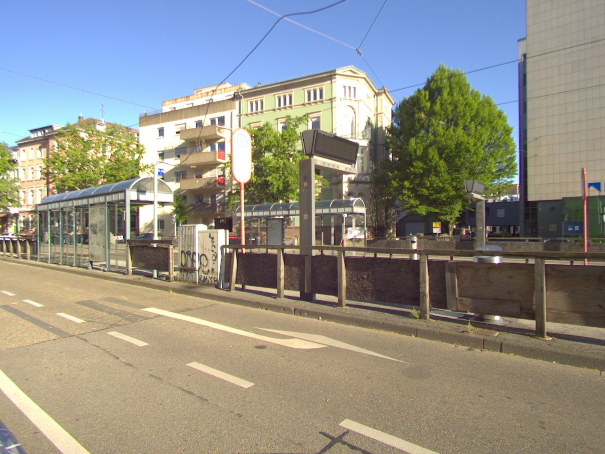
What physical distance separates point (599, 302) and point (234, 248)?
6.22 m

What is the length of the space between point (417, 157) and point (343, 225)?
12.9 metres

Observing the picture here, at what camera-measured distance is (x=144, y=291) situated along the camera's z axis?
9.00 metres

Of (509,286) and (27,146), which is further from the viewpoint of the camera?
(27,146)

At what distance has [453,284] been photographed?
544 centimetres

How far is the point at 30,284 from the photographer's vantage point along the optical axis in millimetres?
10399

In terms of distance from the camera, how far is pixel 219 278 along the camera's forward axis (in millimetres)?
8622

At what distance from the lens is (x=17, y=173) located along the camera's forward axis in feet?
194

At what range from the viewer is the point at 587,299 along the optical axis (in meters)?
4.52

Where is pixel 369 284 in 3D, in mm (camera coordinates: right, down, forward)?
(1088, 913, 6228)

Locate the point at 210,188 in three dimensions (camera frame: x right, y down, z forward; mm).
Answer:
(-9902, -4045, 40011)

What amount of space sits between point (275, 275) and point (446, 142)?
25.5 m

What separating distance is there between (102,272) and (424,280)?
1081cm

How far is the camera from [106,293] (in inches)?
344

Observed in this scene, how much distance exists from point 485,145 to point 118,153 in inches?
1504

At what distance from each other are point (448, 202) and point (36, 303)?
3343 cm

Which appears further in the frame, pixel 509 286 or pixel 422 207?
pixel 422 207

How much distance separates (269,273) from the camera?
768 centimetres

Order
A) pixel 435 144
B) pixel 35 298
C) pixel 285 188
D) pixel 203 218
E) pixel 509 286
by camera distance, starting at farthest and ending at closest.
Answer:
pixel 203 218 > pixel 285 188 > pixel 435 144 > pixel 35 298 > pixel 509 286

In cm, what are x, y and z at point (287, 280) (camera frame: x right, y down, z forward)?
(-29, 101, 733)

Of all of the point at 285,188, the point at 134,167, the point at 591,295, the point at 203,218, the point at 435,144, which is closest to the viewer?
the point at 591,295

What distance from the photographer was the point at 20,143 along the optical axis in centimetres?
5729

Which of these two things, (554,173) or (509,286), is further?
(554,173)
